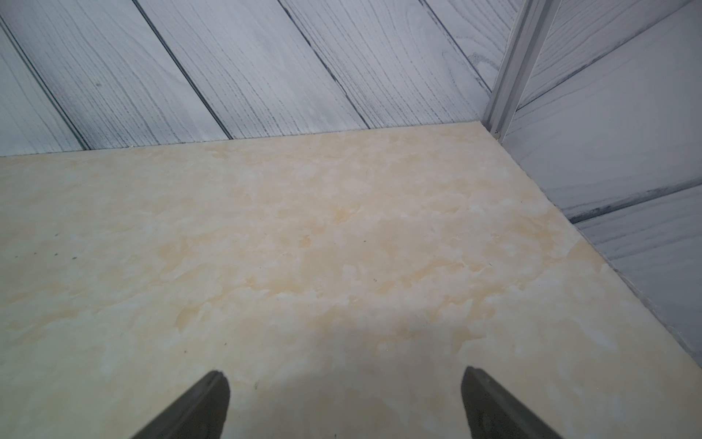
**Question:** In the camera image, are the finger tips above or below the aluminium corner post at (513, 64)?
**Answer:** below

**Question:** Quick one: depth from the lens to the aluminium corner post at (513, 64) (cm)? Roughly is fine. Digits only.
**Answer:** 34

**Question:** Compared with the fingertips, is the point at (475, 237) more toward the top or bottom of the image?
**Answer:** top

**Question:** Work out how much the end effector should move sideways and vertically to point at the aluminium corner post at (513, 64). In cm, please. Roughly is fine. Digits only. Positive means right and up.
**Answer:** +23, +13

